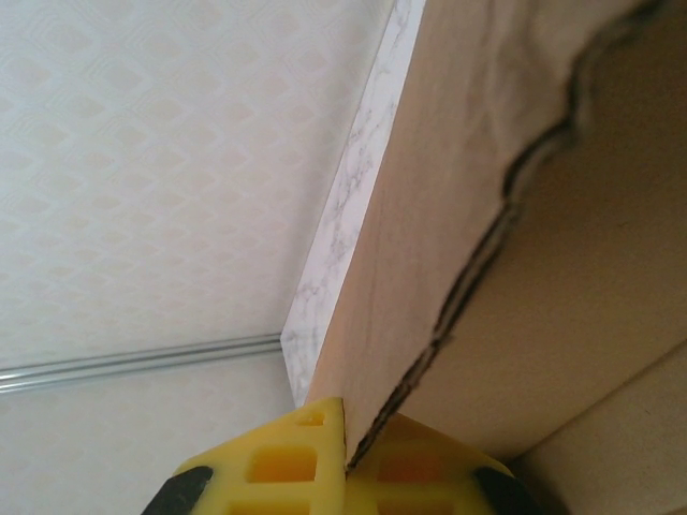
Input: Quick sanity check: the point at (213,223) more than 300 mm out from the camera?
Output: yes
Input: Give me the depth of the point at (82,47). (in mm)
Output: 350
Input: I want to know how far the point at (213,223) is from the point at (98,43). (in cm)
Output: 26.0
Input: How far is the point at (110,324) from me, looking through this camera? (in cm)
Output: 69.9
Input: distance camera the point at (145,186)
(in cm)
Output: 48.7
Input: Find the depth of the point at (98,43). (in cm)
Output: 35.2
